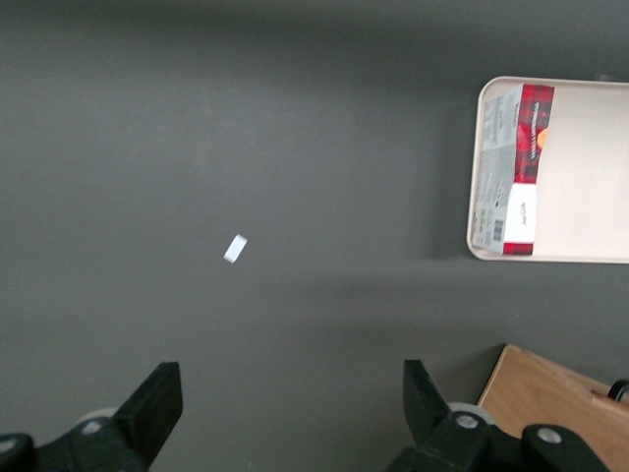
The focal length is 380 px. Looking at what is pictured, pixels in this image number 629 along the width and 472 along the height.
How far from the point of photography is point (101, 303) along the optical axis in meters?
0.569

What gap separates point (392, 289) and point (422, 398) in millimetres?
478

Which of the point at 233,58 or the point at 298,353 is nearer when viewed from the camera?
the point at 233,58

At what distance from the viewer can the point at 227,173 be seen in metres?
0.554

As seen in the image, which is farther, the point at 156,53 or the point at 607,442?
the point at 156,53

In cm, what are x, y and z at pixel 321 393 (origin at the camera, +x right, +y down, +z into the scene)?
(0.7, 24.2, 60.3)

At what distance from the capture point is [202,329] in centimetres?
58.1

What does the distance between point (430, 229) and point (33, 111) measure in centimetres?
59.4

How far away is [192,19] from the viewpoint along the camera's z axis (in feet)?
1.724

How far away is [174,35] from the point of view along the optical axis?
527 millimetres

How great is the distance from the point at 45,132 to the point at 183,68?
8.45 inches

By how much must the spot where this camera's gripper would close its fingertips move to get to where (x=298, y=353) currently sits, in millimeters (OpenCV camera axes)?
(-17, 122, 429)

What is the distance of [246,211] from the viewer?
1.844 ft

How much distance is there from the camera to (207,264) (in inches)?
22.41

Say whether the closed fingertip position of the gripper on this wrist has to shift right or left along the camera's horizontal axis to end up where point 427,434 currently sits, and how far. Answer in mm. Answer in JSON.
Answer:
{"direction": "right", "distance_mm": 44}

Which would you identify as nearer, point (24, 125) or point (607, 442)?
point (607, 442)

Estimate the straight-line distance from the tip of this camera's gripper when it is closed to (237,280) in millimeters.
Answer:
425

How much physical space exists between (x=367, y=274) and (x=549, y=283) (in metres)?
0.292

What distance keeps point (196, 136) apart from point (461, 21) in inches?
16.31

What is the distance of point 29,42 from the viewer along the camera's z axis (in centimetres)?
52.0

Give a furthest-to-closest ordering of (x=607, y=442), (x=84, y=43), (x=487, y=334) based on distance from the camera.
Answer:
(x=487, y=334), (x=84, y=43), (x=607, y=442)

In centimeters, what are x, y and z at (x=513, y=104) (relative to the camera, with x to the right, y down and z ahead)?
(24.5, -17.0, 47.2)

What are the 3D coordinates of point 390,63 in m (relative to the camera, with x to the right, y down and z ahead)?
(0.105, -0.255, 0.545)

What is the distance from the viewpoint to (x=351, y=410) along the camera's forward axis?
0.609 meters

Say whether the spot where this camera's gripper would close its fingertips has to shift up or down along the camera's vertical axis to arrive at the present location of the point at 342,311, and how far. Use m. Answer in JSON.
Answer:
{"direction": "down", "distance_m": 0.055}

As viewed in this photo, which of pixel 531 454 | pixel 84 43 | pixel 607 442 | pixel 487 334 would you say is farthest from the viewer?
pixel 487 334
